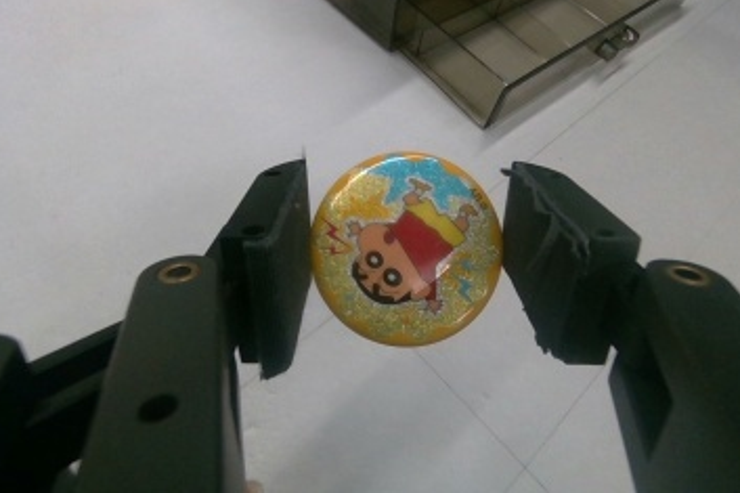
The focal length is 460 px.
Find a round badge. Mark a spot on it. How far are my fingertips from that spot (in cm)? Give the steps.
Where the fingertips would meet: at (397, 221), depth ≈ 10.8 cm
Round badge: at (405, 227), depth ≈ 9.3 cm
Forward = object depth - fingertip depth = 9.3 - 10.8 = -1.5 cm
Right of the fingertips ≈ 0.1 cm
Down from the fingertips ≈ 0.2 cm
Distance = sqrt(forward^2 + right^2 + down^2) = sqrt((-1.5)^2 + 0.1^2 + 0.2^2) = 1.5 cm
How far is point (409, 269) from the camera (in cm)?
9.3
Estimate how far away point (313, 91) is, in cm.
25.6
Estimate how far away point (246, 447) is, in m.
0.16
